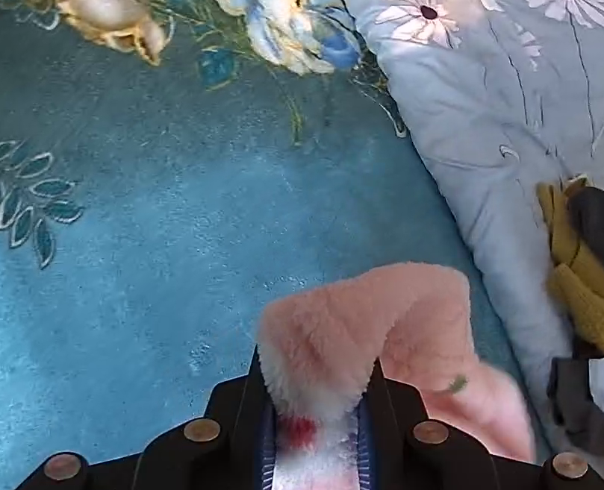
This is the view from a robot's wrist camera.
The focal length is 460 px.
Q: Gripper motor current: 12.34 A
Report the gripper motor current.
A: 12.34 A
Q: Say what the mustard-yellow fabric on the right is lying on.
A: It is lying on the pale blue bedding with white flowers.
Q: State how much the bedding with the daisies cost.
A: Can't tell from the photo.
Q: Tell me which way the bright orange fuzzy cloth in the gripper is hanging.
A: The fuzzy cloth in the gripper is pink and white, not bright orange.
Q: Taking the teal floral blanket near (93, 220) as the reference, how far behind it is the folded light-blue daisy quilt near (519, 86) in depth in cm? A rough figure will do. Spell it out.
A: Thirty-six centimetres.
